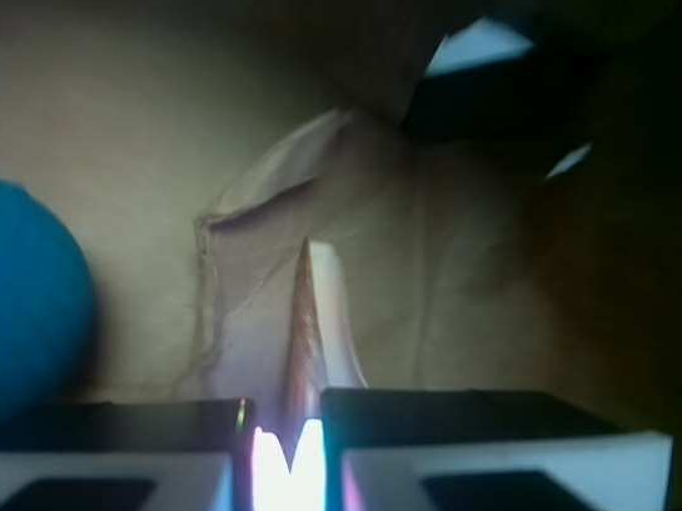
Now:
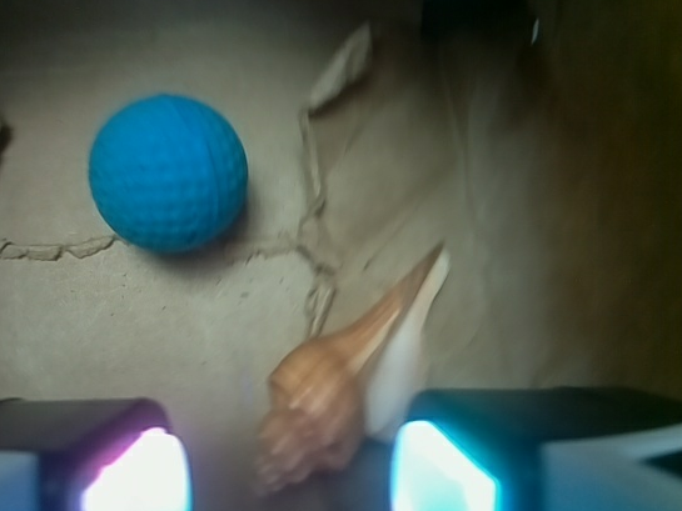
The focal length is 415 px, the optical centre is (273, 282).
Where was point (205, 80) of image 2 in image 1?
[78, 124]
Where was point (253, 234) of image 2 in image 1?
[98, 383]
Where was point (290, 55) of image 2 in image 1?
[216, 116]
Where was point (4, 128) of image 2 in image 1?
out of view
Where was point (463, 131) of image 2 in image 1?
[430, 280]
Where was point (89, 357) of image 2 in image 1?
out of view
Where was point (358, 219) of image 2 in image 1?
[263, 385]
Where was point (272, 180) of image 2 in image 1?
[146, 301]
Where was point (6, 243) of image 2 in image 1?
out of view
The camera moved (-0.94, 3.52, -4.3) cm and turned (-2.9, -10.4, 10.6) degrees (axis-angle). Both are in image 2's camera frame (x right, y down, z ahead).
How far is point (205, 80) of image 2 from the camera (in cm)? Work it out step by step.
Match in image 1: (78, 124)
Lens distortion: small
Corrected for the turn = (78, 124) rotated by (2.9, 10.4, -10.6) degrees = (135, 142)
Disparity in x = 135 - 205 = -70 px
Pixels from centre = 135 - 273 = -138 px
Depth = (focal length * move right - pixels from centre * move ahead) / disparity = (415 * (-0.94) - (-138) * (-4.3)) / (-70) = (-390.1 - 593.4) / (-70) = -983.5 / (-70) = 14.1 cm
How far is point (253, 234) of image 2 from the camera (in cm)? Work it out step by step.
Match in image 1: (98, 383)
Lens distortion: small
Corrected for the turn = (98, 383) rotated by (2.9, 10.4, -10.6) degrees = (200, 378)
Disparity in y = 378 - 234 = 144 px
Pixels from centre = 378 - 282 = 96 px
Depth = (focal length * move down - pixels from centre * move ahead) / disparity = (415 * 3.52 - 96 * (-4.3)) / 144 = (1460.8 - (-412.8)) / 144 = 1873.6 / 144 = 13.0 cm
